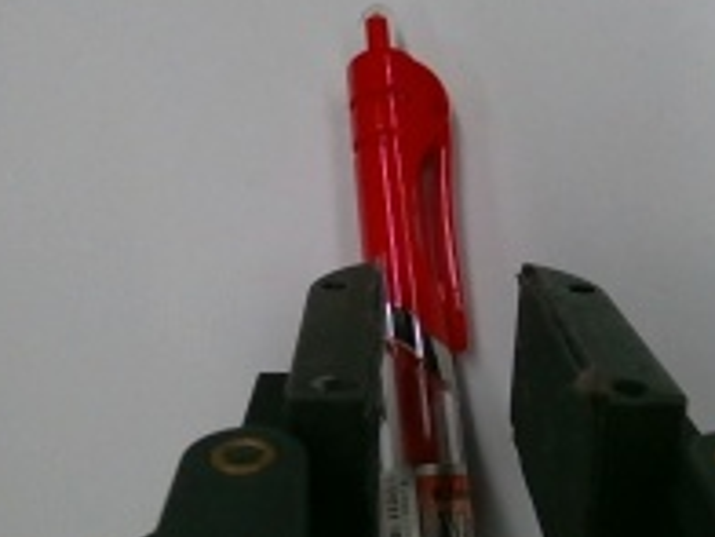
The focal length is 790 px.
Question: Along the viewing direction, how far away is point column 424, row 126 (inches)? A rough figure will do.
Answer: about 5 inches

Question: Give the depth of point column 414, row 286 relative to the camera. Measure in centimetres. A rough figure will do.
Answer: about 12 centimetres

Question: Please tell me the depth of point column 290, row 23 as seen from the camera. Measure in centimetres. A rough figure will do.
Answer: about 15 centimetres

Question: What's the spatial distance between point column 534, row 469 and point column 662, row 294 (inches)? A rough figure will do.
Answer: about 2 inches

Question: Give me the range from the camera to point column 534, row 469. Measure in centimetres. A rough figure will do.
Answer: about 9 centimetres

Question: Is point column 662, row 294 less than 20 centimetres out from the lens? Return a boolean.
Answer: true

